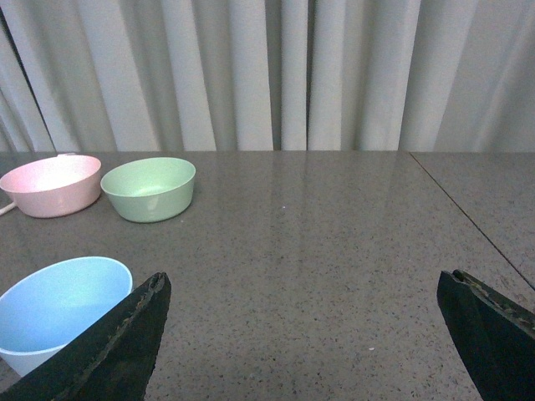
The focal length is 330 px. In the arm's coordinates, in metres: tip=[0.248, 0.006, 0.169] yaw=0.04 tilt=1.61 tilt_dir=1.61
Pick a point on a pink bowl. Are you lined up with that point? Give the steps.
Pink bowl: pixel (68, 185)
Spot straight below the gripper: below the picture
Offset right in the picture ≈ -0.261 m
Offset up in the picture ≈ 0.294 m
Picture right, in the arm's axes = (cos(yaw), sin(yaw)) = (cos(0.04), sin(0.04)) = (0.999, 0.040)
Picture up, in the arm's axes = (-sin(yaw), cos(yaw)) = (-0.040, 0.999)
Move = offset right · picture right + offset up · picture up = -0.261 · (0.999, 0.040) + 0.294 · (-0.040, 0.999) = (-0.272, 0.283) m
Target = tip + move = (0.248, 0.006) + (-0.272, 0.283) = (-0.024, 0.289) m
Distance to move = √((-0.272)² + 0.283²) = 0.393 m
Lined up (within 0.02 m)? 0.393 ≥ 0.02, so no
